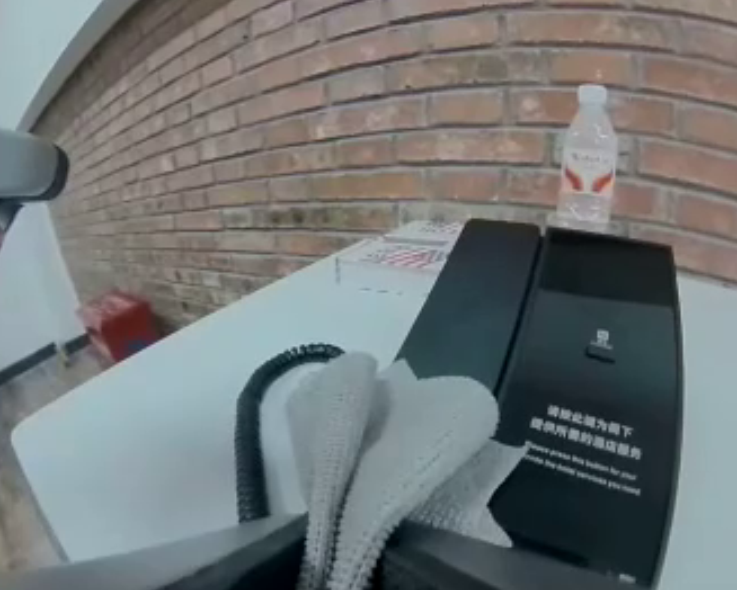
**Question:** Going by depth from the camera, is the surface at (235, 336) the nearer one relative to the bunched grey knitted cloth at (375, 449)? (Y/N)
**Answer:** N

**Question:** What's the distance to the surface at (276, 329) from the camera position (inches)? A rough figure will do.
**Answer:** 12 inches

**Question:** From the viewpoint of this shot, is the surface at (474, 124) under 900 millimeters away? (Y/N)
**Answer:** Y

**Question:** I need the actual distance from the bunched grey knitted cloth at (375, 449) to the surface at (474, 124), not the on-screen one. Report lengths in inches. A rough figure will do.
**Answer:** 21 inches

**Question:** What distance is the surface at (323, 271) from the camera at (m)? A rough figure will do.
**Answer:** 0.48 meters

